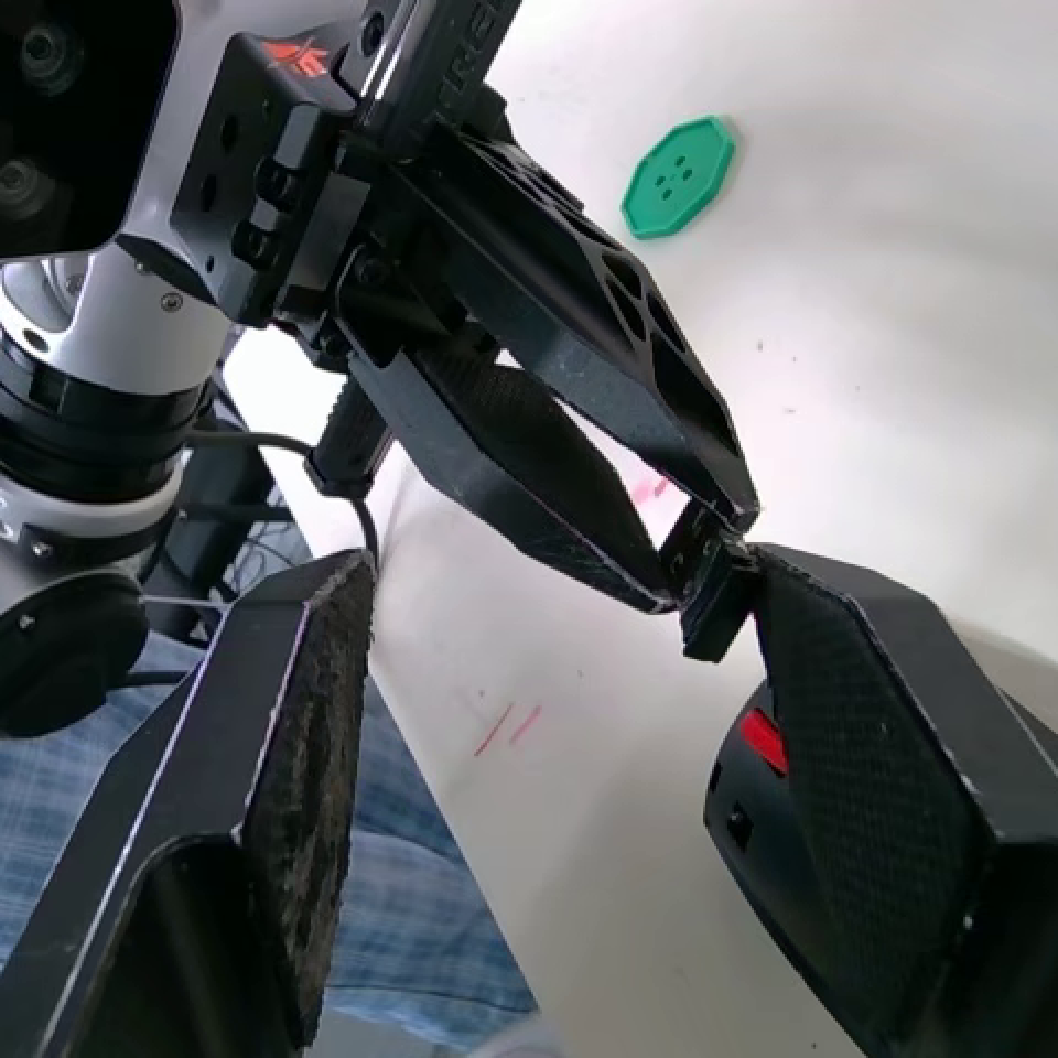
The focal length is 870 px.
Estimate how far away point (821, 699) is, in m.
0.078
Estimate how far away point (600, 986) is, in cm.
22.0
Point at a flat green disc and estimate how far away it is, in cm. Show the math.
Location: (675, 175)
Opposite edges: (629, 227), (728, 127)
Apparent size = sqrt((728 - 629)^2 + (227 - 127)^2) = 141 px
Real size ≈ 4.7 cm
Depth = focal length * real size / apparent size = 870 * 4.7 / 141 = 29.0 cm
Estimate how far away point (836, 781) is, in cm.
7.5
